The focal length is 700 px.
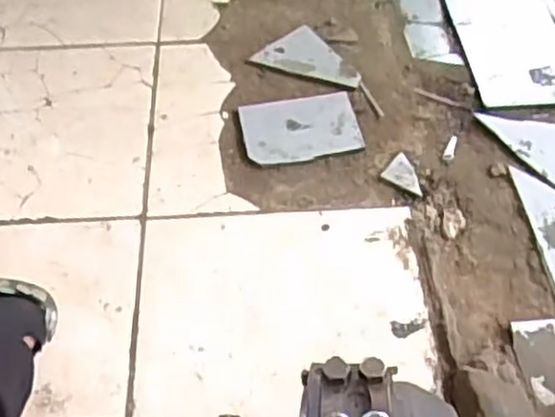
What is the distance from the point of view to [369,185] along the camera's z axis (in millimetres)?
1076

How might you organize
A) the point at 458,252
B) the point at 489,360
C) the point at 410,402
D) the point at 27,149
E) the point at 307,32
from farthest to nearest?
the point at 307,32 → the point at 27,149 → the point at 458,252 → the point at 489,360 → the point at 410,402

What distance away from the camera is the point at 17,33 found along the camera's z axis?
4.210 feet

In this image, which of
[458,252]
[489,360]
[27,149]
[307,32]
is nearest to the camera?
[489,360]

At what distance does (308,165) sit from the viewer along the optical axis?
1102 mm

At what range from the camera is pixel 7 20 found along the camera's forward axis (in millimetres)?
1308

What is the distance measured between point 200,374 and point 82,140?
45.3cm

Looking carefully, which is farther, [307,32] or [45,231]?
[307,32]

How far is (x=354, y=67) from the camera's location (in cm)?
122.5

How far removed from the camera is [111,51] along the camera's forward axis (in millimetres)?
1250

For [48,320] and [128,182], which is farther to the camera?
[128,182]

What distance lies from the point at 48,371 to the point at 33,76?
553 millimetres

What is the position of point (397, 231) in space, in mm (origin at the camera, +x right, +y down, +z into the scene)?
(175, 34, 1020)

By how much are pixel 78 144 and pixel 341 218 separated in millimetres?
436

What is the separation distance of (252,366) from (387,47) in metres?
0.661

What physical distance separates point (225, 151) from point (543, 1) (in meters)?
0.674

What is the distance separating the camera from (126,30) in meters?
1.282

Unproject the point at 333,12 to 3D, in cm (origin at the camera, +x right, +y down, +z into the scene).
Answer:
(10.5, -36.4, 130.8)

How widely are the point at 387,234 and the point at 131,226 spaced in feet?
1.232

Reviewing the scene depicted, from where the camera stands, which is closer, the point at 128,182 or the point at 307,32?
the point at 128,182

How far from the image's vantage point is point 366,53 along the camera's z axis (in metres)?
1.252

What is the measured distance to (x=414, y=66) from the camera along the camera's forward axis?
123.6 cm

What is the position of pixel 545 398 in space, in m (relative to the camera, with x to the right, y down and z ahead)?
(0.326, 0.230, 0.850)
